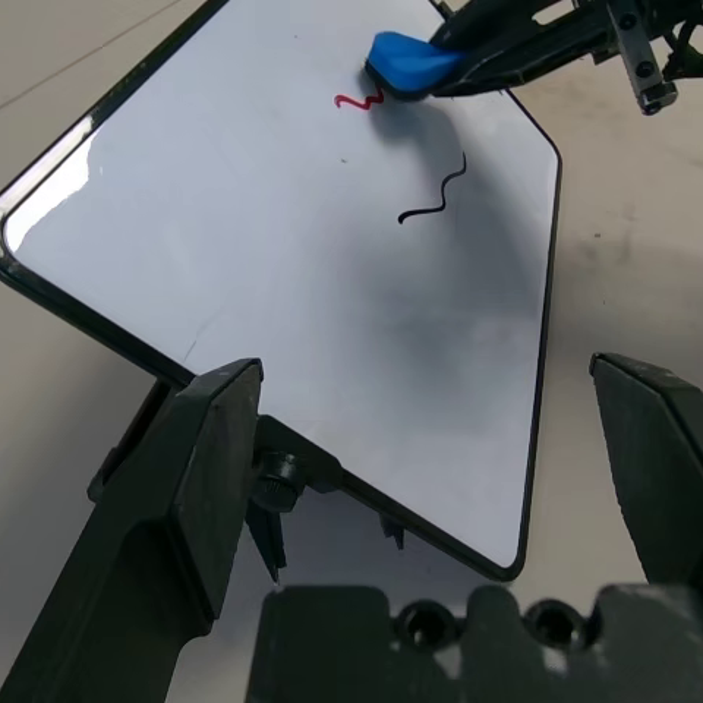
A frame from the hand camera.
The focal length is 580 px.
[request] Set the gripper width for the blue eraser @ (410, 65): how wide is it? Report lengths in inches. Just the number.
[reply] 1.4
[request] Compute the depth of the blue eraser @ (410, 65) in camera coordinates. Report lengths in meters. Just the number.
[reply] 0.252
